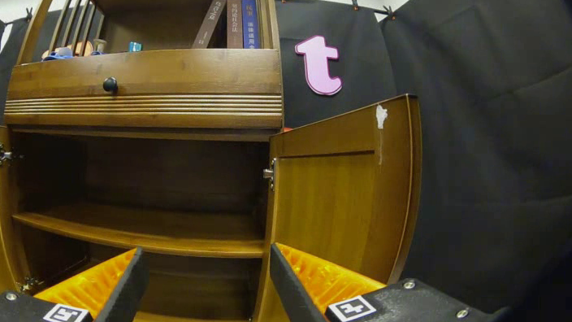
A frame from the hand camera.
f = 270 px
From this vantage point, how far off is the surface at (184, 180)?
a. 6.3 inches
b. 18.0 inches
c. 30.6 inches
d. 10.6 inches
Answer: c
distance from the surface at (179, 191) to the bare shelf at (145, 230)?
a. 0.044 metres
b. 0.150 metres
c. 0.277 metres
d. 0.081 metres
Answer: c
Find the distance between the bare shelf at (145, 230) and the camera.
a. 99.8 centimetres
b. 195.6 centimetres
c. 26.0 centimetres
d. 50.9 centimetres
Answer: d
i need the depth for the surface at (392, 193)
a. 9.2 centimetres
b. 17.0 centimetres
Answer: b
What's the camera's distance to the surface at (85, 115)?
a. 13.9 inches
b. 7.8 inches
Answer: a
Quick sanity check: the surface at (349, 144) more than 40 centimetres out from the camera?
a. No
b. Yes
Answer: a
